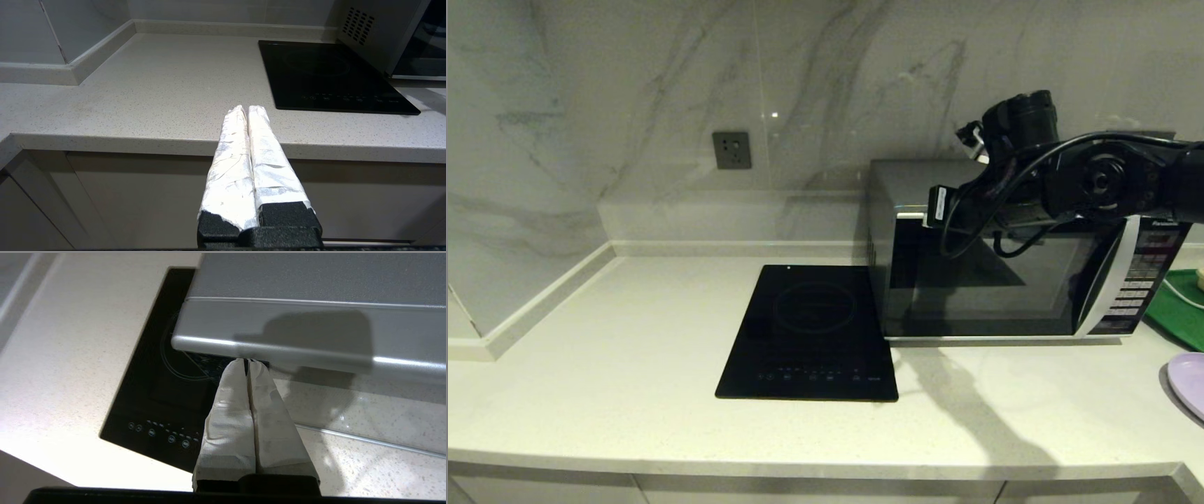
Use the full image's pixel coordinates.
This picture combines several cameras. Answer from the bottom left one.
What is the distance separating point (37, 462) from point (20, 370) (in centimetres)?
28.9

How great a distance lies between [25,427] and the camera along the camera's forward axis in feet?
1.760

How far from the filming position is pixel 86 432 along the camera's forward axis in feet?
1.560

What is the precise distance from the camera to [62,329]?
620 millimetres

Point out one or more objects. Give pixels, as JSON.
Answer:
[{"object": "microwave", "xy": [314, 280]}]

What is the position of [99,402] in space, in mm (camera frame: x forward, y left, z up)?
(492, 272, -53)

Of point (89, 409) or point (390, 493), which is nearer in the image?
point (390, 493)

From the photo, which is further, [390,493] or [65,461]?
[65,461]

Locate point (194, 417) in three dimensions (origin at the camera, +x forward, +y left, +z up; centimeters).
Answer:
(40.7, 5.2, -7.0)

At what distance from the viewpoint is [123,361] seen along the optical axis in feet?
1.679

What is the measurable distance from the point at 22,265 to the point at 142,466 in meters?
0.738

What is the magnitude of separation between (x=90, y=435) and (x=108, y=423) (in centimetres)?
5.1

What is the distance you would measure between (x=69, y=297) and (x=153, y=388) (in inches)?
18.17

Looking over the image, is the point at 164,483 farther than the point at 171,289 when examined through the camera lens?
No

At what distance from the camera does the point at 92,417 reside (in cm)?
48.4

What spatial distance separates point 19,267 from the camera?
671mm

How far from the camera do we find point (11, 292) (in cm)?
66.0

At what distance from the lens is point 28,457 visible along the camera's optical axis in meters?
0.500
